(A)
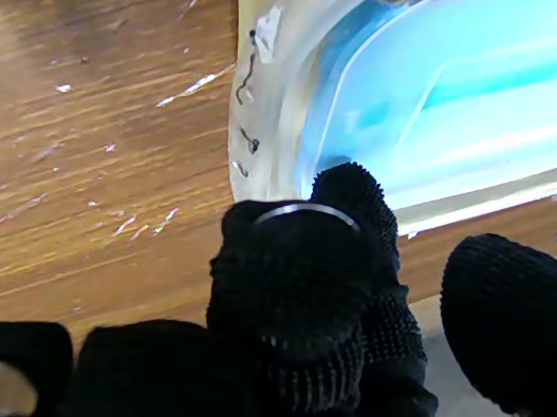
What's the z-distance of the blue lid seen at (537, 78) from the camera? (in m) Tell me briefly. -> Somewhere near 0.142 meters.
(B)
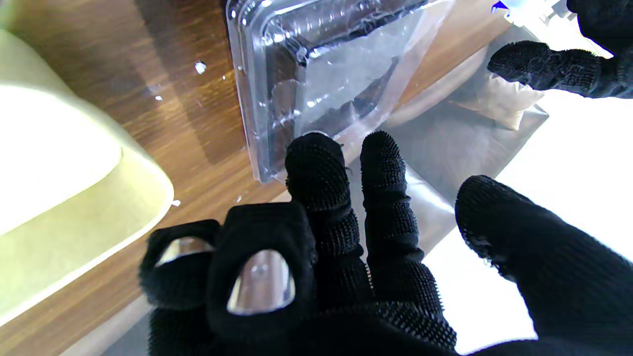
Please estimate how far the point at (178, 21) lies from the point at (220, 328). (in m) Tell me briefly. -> Approximately 0.129 meters.
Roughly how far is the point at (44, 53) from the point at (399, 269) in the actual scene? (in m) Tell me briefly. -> Roughly 0.150 meters.
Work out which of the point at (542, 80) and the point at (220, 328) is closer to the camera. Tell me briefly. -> The point at (220, 328) is closest.
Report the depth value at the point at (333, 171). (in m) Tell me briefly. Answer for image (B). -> Looks like 0.077 meters.
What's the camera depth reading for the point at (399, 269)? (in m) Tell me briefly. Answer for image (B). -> Roughly 0.097 meters.
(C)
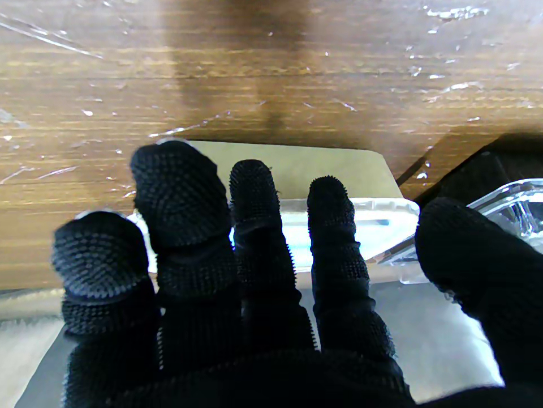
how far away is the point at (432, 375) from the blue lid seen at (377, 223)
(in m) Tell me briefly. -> Somewhere around 0.394 meters.
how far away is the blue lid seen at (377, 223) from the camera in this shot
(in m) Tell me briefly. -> About 0.151 meters.
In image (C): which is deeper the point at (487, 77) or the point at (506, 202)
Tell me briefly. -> The more distant is the point at (506, 202).
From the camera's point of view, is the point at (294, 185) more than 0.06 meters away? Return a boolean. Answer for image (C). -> True
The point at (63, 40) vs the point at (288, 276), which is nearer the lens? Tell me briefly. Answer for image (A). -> The point at (288, 276) sits closer.
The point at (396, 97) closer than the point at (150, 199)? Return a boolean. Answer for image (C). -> False
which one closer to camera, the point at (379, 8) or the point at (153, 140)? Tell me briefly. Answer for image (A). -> The point at (379, 8).
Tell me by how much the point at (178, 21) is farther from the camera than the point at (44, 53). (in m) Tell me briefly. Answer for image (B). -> Roughly 0.023 meters.
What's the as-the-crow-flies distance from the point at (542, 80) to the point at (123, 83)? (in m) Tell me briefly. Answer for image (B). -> Looks like 0.208 meters.
